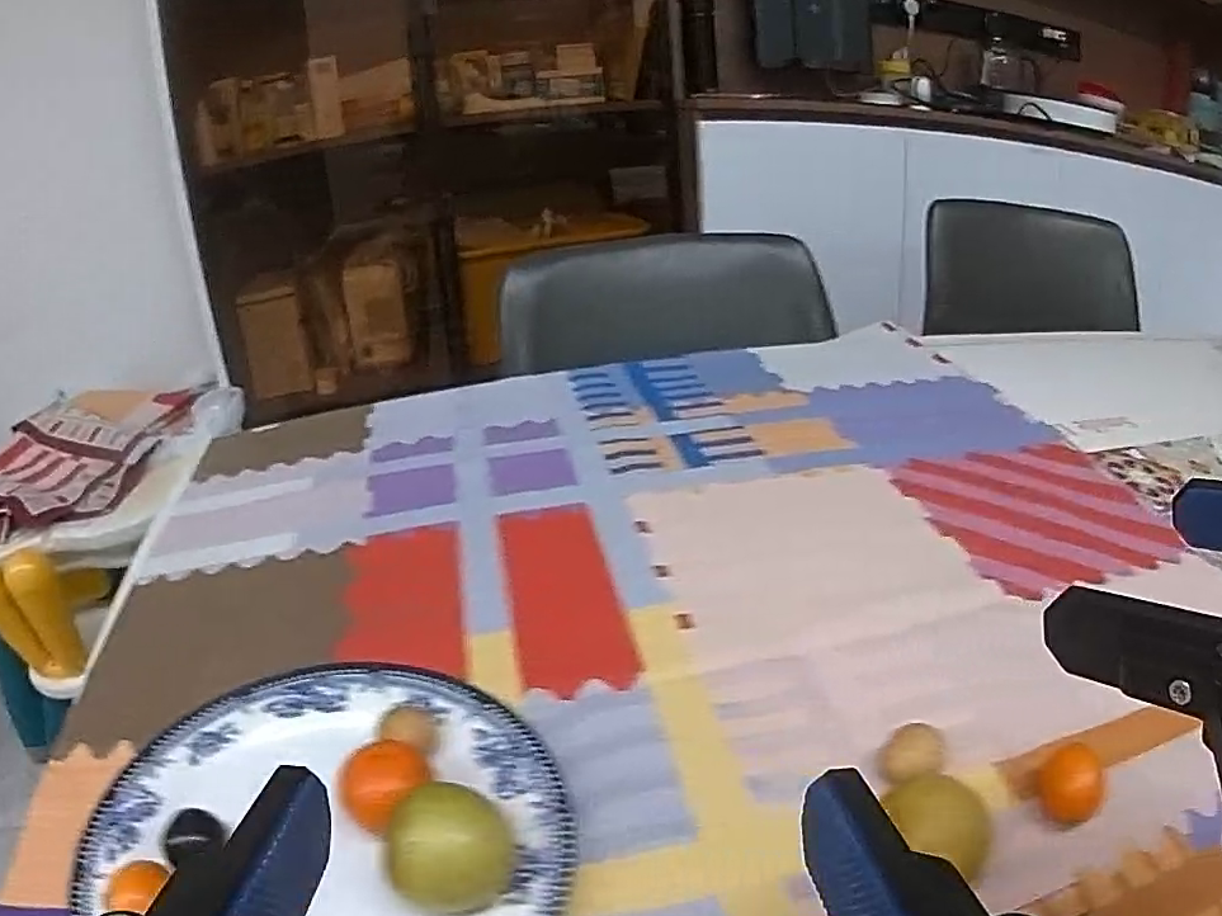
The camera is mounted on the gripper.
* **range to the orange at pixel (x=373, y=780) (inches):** 11
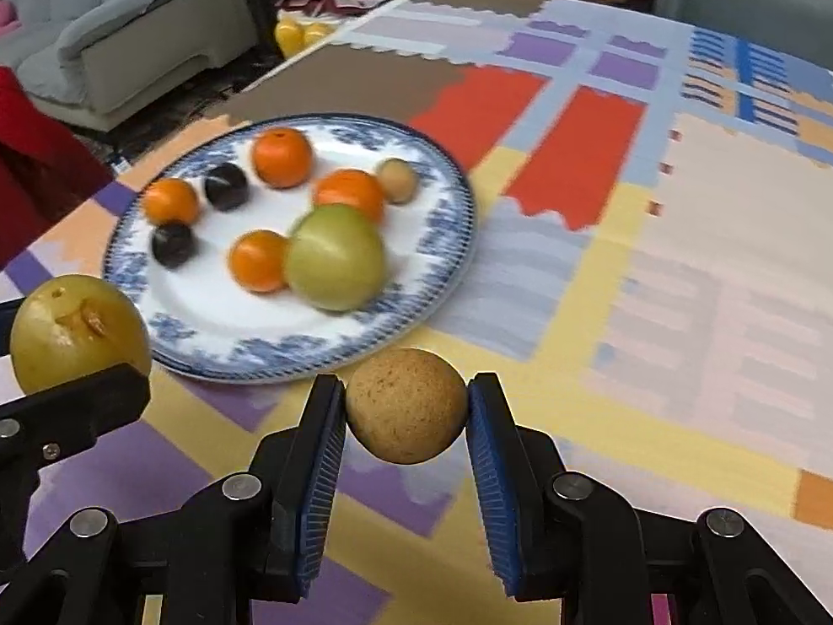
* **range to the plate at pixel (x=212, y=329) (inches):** 10
